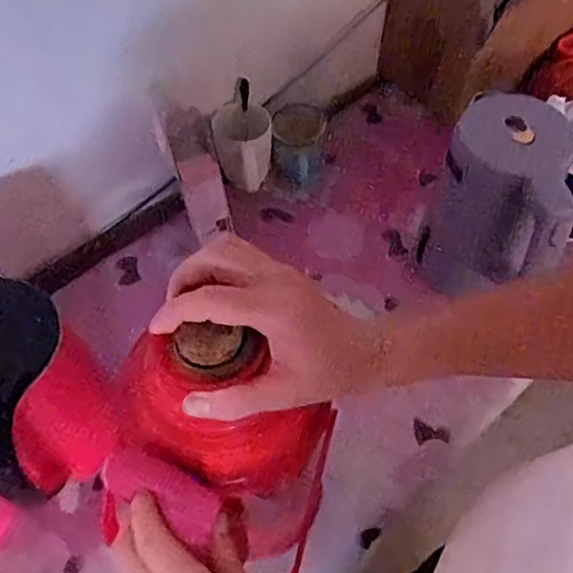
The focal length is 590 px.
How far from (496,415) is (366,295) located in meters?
0.244

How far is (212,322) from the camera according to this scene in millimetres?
353

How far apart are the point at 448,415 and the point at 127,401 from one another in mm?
384

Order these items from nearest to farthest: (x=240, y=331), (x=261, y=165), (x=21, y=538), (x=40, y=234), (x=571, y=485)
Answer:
(x=571, y=485)
(x=240, y=331)
(x=21, y=538)
(x=40, y=234)
(x=261, y=165)

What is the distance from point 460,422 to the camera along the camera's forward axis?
0.698m

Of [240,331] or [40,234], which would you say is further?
[40,234]

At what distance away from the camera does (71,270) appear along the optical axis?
0.822 meters

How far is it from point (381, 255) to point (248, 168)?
24.1 centimetres

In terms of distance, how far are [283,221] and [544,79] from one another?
1.934 ft

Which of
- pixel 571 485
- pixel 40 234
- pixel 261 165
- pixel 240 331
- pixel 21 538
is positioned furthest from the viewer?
pixel 261 165

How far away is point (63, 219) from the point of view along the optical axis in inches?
31.65

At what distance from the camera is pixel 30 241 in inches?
30.91

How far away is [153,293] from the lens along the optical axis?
32.54 inches

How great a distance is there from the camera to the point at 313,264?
88.4cm

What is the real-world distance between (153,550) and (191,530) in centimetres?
2.6

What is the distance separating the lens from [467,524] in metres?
0.375

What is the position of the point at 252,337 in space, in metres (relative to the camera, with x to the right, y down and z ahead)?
(-0.021, 0.031, 0.357)

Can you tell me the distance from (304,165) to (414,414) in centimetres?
40.3

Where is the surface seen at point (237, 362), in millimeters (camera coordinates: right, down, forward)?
(-30, 46, 355)

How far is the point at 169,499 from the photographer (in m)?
0.382

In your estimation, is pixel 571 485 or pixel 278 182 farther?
pixel 278 182

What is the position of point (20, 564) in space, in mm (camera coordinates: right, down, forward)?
(-281, 294, 622)

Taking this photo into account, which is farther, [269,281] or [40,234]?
[40,234]
